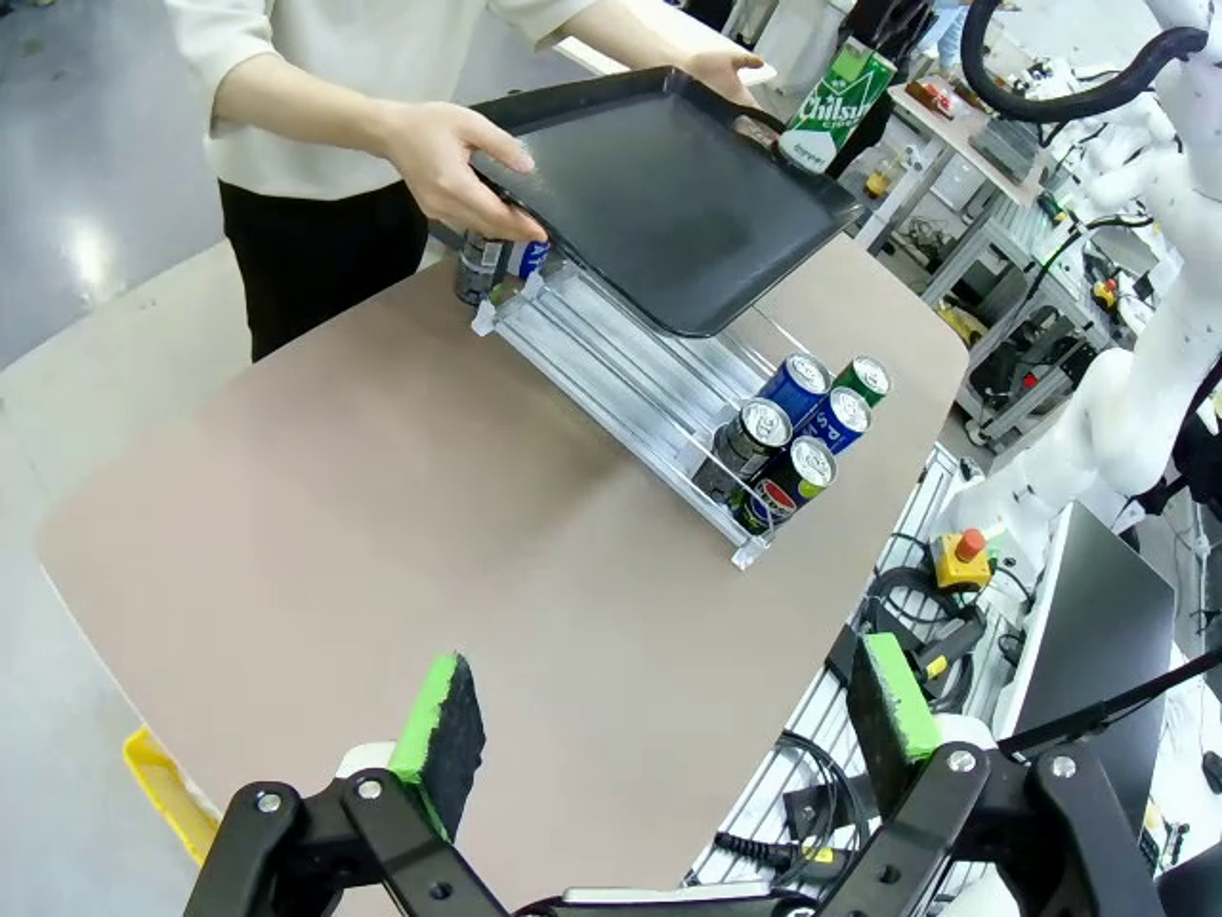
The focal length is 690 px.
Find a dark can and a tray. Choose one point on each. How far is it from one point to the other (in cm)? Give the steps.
Dark can: at (757, 434), depth ≈ 60.2 cm
Tray: at (690, 214), depth ≈ 59.6 cm
Difference across the image ≈ 20.7 cm
Depth difference = 60.2 - 59.6 = 0.6 cm
Distance = sqrt(difference across the image^2 + depth difference^2) = sqrt(20.7^2 + 0.6^2) = 20.7 cm
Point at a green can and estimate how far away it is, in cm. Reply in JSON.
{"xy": [867, 377], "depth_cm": 67.7}
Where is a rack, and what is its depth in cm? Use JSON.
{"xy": [659, 390], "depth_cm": 75.1}
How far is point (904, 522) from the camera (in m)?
1.008
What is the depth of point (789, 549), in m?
0.711
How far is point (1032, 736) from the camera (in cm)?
67.6
